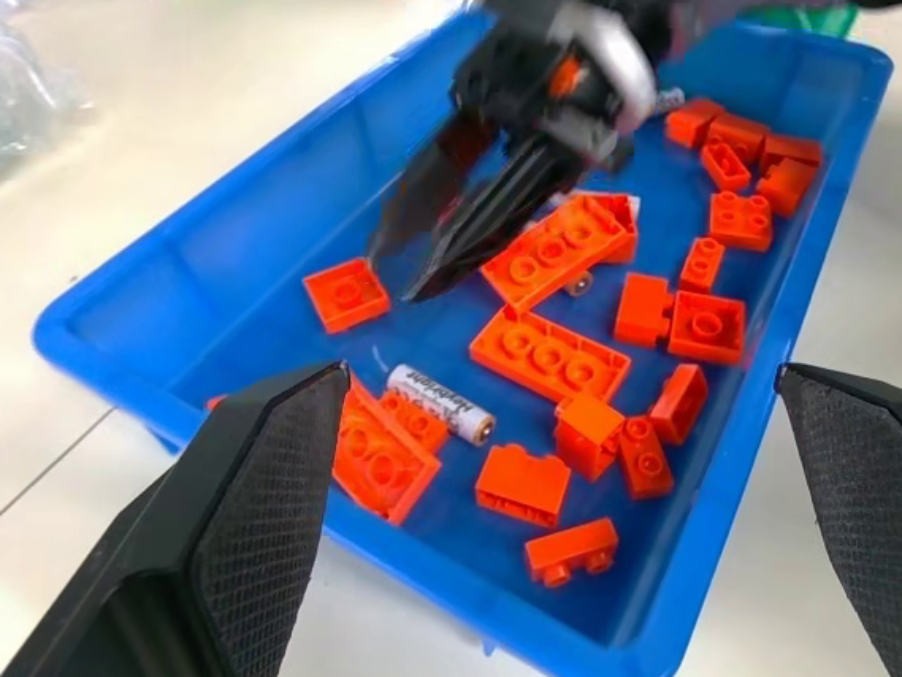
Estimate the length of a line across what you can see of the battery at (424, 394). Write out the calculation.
Physical size ≈ 4.6 cm
Edges: (390, 373), (488, 433)
Size in the image = √((488 - 390)² + (433 - 373)²) = 115 px
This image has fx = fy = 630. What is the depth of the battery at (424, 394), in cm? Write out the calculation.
Distance from the camera = focal length · physical size / size in the image = 630 · 4.6 / 115 = 25.2 cm
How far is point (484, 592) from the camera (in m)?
0.154
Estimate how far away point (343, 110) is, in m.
0.288
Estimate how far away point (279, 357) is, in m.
0.268
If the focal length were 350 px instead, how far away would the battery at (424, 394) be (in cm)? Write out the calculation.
Distance from the camera = focal length · physical size / size in the image = 350 · 4.6 / 115 = 14.0 cm
